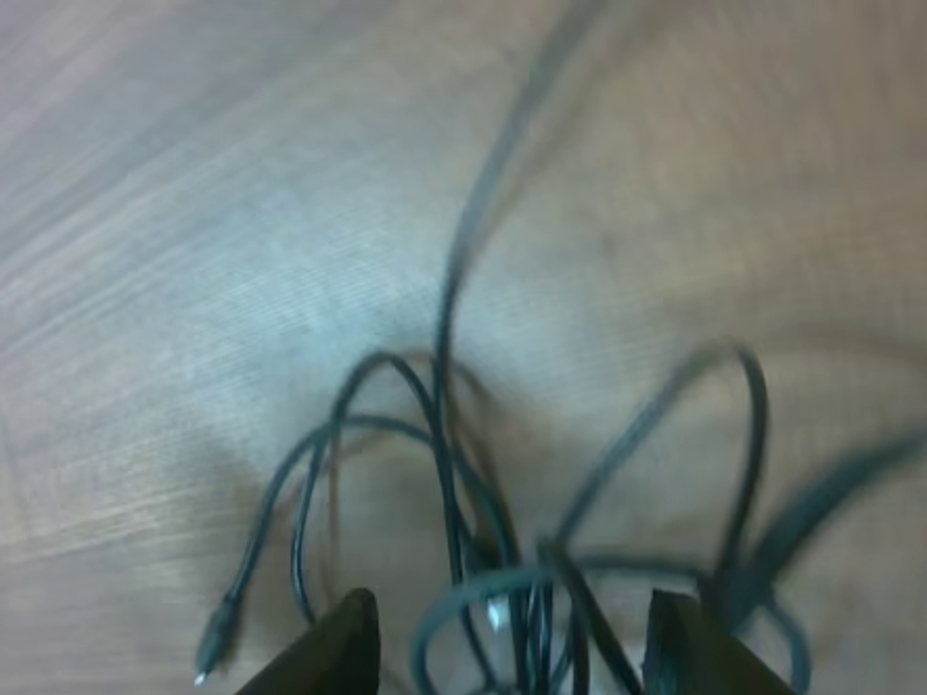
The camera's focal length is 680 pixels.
### Homework: in the wrist camera image, how far above or below the gripper axis is the small plug?
A: down by 14.1 cm B: up by 14.1 cm
A: down by 14.1 cm

### The small plug is to the right of the end effector, true?
A: Yes B: No
B: No

### Along the approach axis only, how far from the fingertips to the small plug?
A: 4.1 cm B: 7.5 cm C: 13.9 cm
C: 13.9 cm

